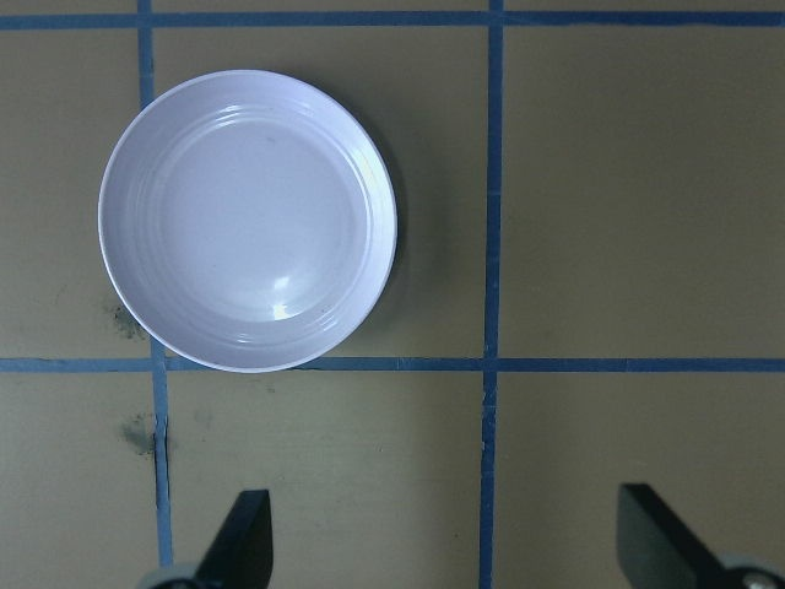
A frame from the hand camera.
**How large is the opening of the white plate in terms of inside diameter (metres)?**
0.191 meters.

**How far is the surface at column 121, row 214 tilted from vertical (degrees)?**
53°.

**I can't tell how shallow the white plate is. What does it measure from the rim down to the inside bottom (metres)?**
0.023 meters.

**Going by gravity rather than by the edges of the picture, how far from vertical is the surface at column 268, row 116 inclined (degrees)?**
66°.

